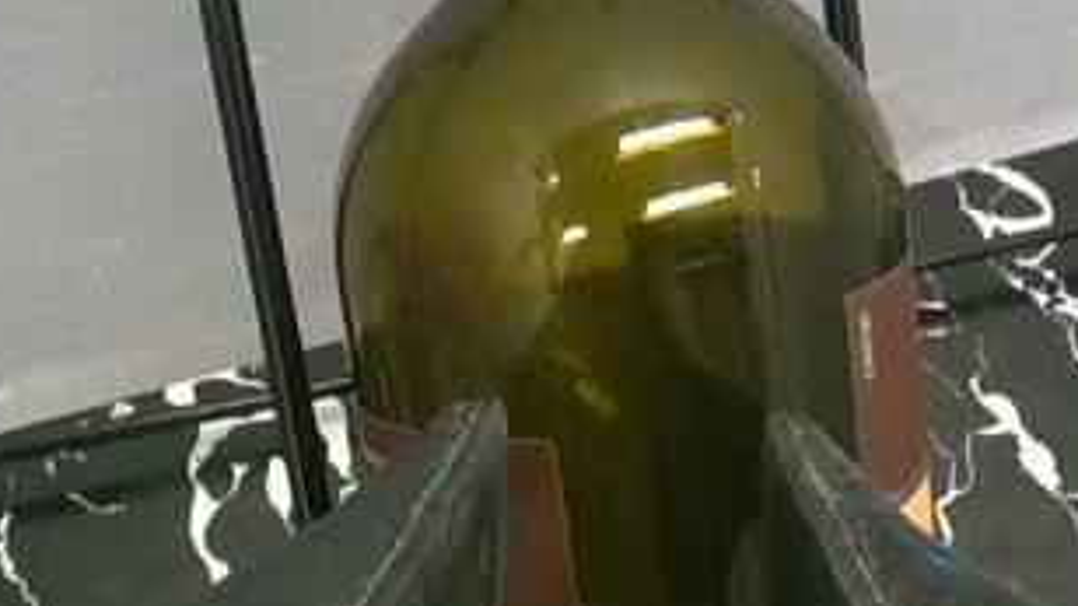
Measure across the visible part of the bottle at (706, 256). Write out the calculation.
Physical span ~ 6.8 cm
Edge pixels: (339, 293), (907, 236)
Apparent span = sqrt((907 - 339)**2 + (293 - 236)**2) = 571 px
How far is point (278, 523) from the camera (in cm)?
31.2
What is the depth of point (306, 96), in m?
0.29
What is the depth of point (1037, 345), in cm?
36.4
